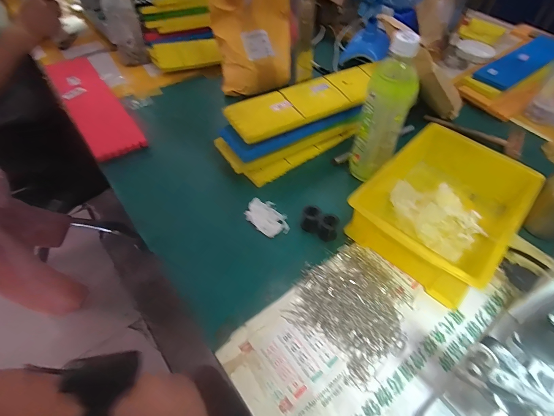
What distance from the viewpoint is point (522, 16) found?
1034 mm

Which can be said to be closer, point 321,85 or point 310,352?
point 310,352

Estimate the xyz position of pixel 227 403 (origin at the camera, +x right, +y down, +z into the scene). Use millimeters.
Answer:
(-73, 298, 492)

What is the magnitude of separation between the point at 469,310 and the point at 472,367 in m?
0.18

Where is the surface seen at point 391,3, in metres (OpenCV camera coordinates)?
(0.237, -0.420, 0.630)

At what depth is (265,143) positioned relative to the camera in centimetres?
47.5

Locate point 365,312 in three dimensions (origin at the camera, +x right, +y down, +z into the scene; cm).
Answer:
(10.7, 12.3, 36.6)

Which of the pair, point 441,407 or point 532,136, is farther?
point 532,136

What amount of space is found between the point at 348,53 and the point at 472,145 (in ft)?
1.31

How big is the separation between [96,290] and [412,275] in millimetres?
1205

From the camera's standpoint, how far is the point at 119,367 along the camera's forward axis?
37.5cm

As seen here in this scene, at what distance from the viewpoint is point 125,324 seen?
1.11 m

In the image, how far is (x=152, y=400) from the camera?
0.37 m

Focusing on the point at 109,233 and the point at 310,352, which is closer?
the point at 310,352

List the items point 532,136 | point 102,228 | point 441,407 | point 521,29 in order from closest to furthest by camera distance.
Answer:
point 441,407, point 532,136, point 521,29, point 102,228

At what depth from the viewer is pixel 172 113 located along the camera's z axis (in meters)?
0.64

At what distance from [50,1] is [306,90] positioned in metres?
0.69

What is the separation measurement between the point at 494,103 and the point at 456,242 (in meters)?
0.41

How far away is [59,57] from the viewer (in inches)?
29.49

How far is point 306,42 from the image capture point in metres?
0.50

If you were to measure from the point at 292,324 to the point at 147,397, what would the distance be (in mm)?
183

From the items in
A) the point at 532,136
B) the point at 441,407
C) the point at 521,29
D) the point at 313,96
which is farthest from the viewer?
the point at 521,29

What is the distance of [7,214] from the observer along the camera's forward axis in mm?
839
